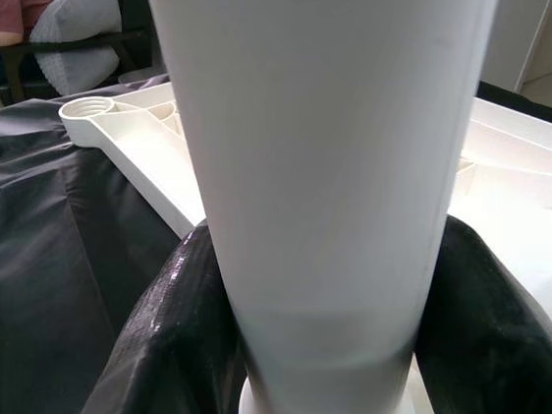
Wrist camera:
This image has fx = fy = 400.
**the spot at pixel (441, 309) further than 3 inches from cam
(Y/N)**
N

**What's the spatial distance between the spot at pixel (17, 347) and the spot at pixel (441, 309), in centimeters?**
20.5 centimeters

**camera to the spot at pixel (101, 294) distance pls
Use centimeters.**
22.4 centimeters

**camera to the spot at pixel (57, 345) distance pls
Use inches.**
7.7 inches

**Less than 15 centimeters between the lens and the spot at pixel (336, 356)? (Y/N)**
Y

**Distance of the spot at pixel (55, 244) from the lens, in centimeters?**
25.6 centimeters

